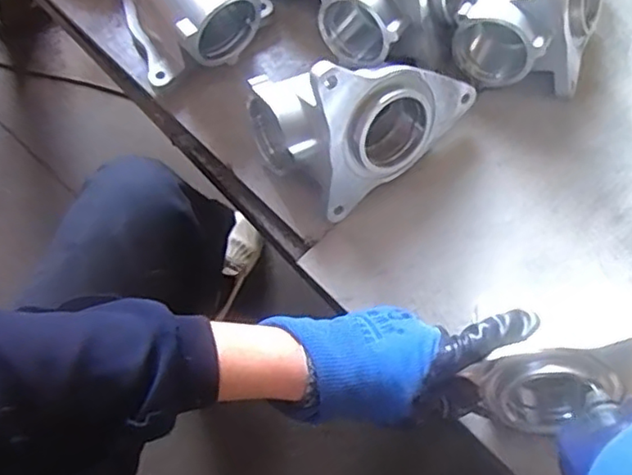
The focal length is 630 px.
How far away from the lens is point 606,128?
0.582 meters

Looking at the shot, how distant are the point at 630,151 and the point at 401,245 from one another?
0.232 metres

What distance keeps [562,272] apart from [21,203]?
0.850m

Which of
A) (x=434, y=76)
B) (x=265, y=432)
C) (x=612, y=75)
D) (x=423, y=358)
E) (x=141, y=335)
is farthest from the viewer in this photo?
(x=265, y=432)

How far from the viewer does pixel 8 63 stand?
1147 mm

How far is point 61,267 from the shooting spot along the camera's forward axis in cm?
49.9

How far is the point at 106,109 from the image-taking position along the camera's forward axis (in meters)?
1.105

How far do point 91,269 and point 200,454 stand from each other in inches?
18.78

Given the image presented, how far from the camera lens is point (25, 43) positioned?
1.123 m

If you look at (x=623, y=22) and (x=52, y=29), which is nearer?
(x=623, y=22)

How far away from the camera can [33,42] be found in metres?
1.117

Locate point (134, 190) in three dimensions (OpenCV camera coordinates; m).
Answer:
(-0.148, -0.038, 0.515)

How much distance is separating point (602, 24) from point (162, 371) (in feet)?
1.750

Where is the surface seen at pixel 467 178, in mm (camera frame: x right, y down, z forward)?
(136, -53, 566)

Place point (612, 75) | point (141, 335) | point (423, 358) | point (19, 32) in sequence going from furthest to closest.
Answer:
1. point (19, 32)
2. point (612, 75)
3. point (423, 358)
4. point (141, 335)

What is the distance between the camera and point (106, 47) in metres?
0.628

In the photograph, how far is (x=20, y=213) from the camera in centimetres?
102.2

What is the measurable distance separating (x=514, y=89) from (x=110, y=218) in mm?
384

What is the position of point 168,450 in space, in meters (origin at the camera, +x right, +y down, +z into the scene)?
(-0.210, 0.303, 0.895)

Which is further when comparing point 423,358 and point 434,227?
point 434,227

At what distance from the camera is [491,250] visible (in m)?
0.543

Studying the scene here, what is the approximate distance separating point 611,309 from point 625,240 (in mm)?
68

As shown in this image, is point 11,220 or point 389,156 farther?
point 11,220
